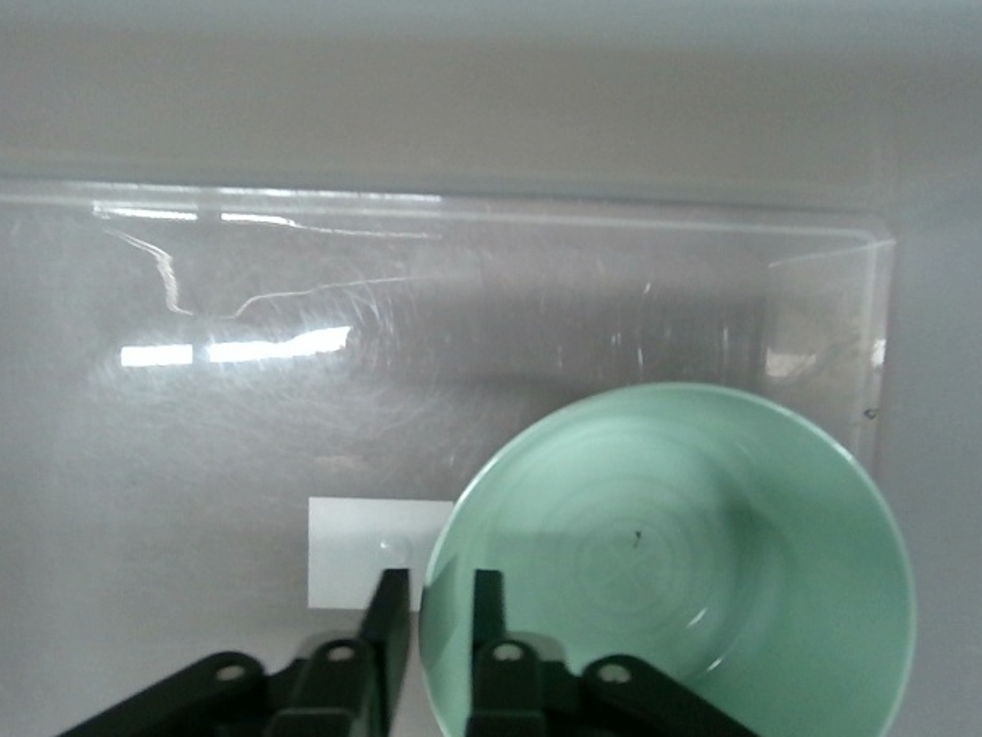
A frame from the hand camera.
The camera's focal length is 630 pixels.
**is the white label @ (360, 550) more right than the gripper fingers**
nope

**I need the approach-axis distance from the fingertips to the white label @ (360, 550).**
1.3 in

